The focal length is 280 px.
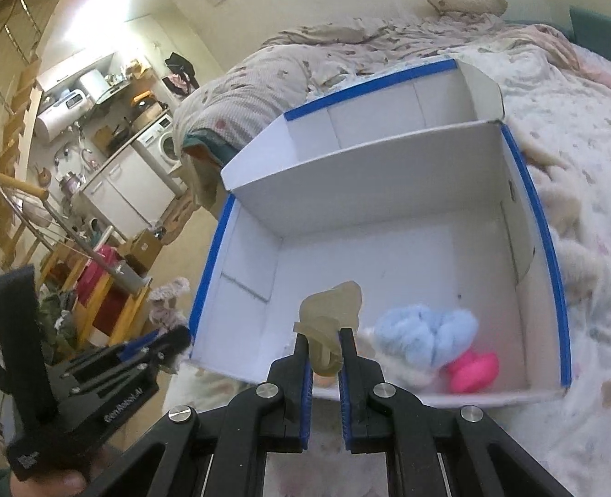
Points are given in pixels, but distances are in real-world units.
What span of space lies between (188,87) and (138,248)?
203.9 centimetres

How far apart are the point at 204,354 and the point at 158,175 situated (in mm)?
2833

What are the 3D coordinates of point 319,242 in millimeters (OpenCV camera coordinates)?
(20, -9, 401)

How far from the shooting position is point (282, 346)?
0.35 meters

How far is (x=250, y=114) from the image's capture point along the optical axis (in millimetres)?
644

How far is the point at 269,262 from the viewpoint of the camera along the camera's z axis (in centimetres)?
41.2

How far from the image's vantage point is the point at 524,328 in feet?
0.65

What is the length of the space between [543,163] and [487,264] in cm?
19.8

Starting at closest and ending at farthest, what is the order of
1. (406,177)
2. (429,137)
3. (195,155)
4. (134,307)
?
(429,137), (406,177), (195,155), (134,307)

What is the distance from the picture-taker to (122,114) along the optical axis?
2.50 m

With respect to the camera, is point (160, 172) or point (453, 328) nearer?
point (453, 328)

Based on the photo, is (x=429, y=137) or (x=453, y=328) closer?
(x=453, y=328)

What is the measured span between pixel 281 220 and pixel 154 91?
3.22 meters

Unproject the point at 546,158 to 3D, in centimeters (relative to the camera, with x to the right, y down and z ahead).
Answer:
(33.3, -13.5, 27.2)

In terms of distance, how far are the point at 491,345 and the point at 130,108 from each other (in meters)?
3.69

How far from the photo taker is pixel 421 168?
27.3 centimetres

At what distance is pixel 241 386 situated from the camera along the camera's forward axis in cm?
33.0

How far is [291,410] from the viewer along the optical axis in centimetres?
7.5

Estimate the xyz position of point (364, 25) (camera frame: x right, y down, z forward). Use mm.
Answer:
(272, -1149, 1089)

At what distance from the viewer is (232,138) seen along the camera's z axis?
61.4cm

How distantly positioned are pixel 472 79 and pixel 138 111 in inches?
132.86

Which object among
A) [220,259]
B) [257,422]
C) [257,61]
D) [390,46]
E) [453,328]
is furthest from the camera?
[390,46]

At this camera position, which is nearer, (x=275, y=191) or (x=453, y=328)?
(x=453, y=328)
